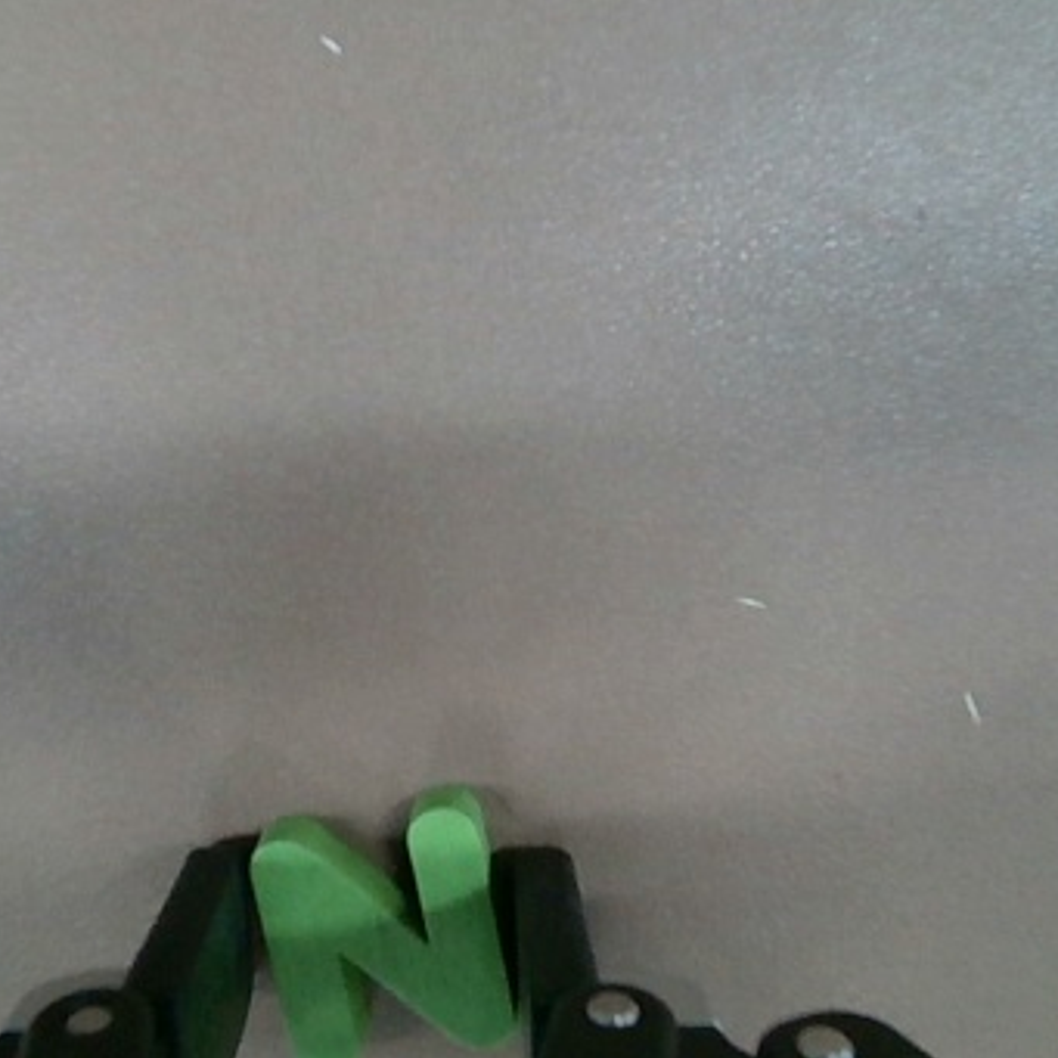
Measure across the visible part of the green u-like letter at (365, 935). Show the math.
Real span ≈ 2.8 cm
Edge pixels: (272, 953), (492, 911)
Span in pixels = sqrt((492 - 272)^2 + (953 - 911)^2) = 224 px
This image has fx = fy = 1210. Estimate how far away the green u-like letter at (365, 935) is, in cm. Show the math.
Depth = focal length * real span / span in pixels = 1210 * 2.8 / 224 = 15.1 cm
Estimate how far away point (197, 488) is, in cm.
15.5
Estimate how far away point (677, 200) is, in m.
0.15
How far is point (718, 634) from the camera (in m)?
0.15
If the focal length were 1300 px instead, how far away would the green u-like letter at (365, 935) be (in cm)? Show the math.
Depth = focal length * real span / span in pixels = 1300 * 2.8 / 224 = 16.2 cm
